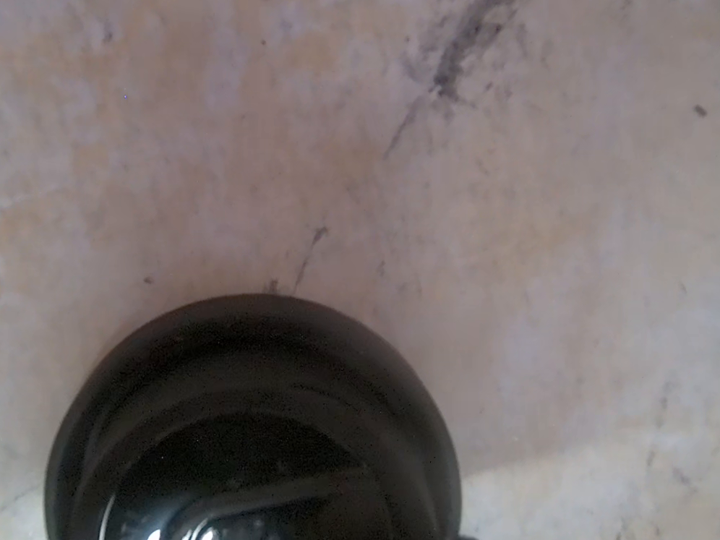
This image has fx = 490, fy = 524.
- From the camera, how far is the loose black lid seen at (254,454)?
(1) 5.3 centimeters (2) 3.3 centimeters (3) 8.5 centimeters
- 3
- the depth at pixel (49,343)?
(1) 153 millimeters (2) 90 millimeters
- 2
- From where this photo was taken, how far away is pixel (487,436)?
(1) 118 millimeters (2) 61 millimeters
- 1
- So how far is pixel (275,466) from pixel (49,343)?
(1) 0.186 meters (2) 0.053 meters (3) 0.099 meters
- 2
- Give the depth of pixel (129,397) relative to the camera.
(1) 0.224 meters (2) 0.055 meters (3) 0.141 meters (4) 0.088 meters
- 4
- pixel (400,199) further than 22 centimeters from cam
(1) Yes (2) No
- 2
